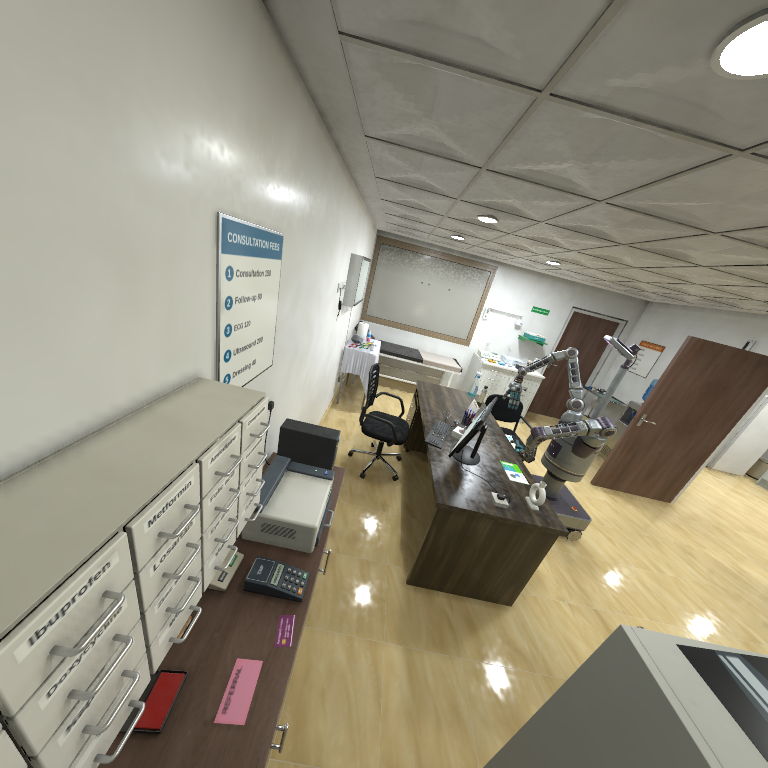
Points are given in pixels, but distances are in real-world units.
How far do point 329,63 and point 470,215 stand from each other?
1641 millimetres

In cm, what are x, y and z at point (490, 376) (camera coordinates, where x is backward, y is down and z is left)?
(-455.5, -12.3, -174.9)

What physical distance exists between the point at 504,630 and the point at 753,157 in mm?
2425

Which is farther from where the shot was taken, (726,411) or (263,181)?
(726,411)

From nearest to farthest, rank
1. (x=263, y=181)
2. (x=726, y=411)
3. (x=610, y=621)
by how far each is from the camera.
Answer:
(x=263, y=181) < (x=610, y=621) < (x=726, y=411)

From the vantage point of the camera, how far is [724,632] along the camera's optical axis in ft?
6.90

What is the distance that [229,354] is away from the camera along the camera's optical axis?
0.93m

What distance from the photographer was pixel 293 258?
129.9 centimetres

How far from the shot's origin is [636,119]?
771mm

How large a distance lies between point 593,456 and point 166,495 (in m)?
2.88

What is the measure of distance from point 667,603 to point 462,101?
3596 mm

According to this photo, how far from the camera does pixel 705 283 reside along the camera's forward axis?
2.44 metres

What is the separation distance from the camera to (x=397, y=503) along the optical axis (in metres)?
2.51

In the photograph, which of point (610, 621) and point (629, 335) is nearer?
point (610, 621)

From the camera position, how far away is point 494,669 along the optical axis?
1.56 m

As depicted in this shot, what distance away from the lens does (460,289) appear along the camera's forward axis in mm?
4640

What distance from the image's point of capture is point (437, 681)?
57.20 inches

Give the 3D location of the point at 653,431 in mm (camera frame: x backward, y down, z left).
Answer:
(-3228, 553, -3137)

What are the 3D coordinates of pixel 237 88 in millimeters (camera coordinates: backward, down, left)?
(-688, -733, 363)

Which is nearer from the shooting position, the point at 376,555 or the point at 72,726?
the point at 72,726

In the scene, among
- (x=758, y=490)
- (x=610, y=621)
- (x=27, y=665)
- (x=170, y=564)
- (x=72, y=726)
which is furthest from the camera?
(x=758, y=490)

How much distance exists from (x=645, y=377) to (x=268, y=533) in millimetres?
5581

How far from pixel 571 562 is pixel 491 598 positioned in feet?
3.28
